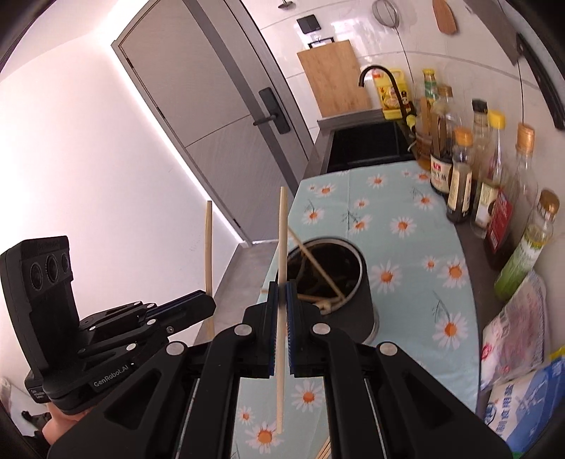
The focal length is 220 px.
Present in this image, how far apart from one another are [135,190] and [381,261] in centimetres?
138.4

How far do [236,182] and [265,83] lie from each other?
2.440 ft

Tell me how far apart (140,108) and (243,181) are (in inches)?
37.91

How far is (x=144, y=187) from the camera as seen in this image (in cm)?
120.0

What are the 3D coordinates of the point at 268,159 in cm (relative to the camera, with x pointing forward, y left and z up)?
(128.7, 7.3, 46.4)

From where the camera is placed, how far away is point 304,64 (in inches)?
30.00

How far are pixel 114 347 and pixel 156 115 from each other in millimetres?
1588

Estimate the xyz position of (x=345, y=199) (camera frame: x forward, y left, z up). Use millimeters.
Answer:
(551, -172, 93)

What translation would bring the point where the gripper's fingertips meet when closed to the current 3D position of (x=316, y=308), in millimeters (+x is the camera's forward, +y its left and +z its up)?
(-32, -16, 2)

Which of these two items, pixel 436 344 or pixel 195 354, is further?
pixel 436 344

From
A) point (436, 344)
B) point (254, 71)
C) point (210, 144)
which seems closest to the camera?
point (436, 344)

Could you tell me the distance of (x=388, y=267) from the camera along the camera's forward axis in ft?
1.203

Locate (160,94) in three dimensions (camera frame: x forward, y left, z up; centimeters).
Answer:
(103.9, 78.4, 91.3)

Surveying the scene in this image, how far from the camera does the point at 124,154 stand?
1.041 meters

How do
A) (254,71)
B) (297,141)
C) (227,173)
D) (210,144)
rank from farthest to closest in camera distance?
(227,173), (210,144), (297,141), (254,71)

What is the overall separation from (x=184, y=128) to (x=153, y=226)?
688mm

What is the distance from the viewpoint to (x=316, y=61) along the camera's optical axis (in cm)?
73.7

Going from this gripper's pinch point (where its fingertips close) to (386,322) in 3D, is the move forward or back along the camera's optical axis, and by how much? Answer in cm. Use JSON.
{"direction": "forward", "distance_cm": 17.1}

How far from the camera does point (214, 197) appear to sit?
1657 mm

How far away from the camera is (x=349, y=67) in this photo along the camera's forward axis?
0.718 meters

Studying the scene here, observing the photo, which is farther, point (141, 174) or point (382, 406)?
point (141, 174)

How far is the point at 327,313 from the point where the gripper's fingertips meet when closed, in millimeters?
91

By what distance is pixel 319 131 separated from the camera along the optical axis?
1.045m

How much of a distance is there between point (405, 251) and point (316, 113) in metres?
0.882

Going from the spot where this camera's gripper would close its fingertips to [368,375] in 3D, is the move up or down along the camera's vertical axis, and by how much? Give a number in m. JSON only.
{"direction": "down", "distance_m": 0.017}

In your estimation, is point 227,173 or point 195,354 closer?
point 195,354

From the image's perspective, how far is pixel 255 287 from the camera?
5.407 feet
